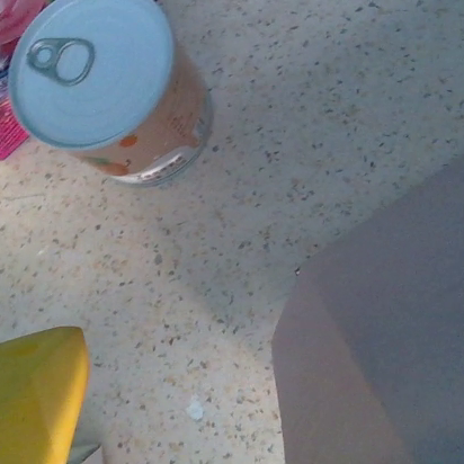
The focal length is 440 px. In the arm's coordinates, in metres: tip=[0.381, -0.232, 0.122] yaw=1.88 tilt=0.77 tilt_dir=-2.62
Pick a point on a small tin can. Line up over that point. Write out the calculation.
Small tin can: at (106, 89)
Where the gripper would land: (283, 335)
Error right in the picture ≈ -0.064 m
Error up in the picture ≈ 0.096 m
Picture right, in the arm's axes = (cos(yaw), sin(yaw)) = (cos(1.88), sin(1.88)) = (-0.304, 0.953)
Picture up, in the arm's axes = (-sin(yaw), cos(yaw)) = (-0.953, -0.304)
Move = error right × picture right + error up × picture up = -0.064 × (-0.304, 0.953) + 0.096 × (-0.953, -0.304) = (-0.072, -0.090) m
New position = tip + move = (0.381, -0.232) + (-0.072, -0.090) = (0.309, -0.322) m
Length of the move = √((-0.072)² + (-0.090)²) = 0.115 m
Lined up before the move (within 0.02 m)? 0.115 ≥ 0.02, so no
